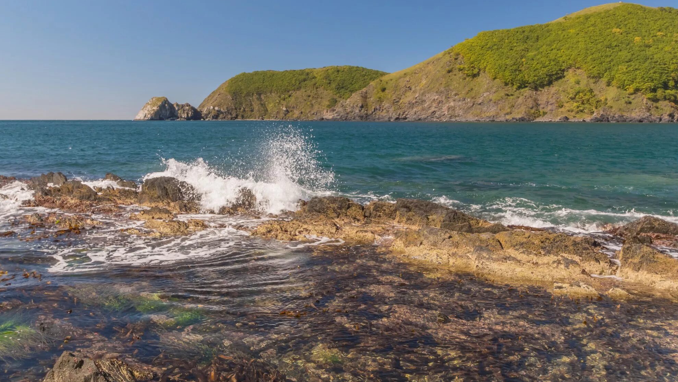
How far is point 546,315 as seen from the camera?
22.4 feet

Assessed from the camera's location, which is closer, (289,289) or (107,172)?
(289,289)

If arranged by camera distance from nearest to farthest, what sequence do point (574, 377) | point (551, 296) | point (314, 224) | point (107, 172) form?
1. point (574, 377)
2. point (551, 296)
3. point (314, 224)
4. point (107, 172)

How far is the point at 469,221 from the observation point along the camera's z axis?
12.9m

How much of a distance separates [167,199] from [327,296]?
1232 centimetres

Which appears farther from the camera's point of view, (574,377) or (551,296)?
(551,296)

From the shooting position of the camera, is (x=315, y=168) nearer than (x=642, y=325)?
No

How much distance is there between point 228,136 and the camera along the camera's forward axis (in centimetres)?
6635

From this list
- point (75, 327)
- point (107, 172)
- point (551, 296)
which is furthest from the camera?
point (107, 172)

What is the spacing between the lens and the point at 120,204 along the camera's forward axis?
16.9m

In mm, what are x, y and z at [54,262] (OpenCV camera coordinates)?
(-7190, 1778, 9816)

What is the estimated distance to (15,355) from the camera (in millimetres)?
5556

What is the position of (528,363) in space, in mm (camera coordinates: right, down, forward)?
(2749, 2481, 5415)

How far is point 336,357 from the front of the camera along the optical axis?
560 centimetres

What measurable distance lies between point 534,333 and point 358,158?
2764cm

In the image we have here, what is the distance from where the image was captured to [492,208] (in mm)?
15981

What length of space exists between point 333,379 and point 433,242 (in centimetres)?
593

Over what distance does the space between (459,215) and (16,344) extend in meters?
11.7

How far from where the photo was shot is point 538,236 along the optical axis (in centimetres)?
1015

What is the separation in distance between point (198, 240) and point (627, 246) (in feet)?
39.2

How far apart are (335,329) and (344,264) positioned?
3.21m

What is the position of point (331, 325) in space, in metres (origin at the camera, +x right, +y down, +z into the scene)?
(-0.11, 2.27, 6.48)

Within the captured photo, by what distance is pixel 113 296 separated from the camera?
7.61 metres
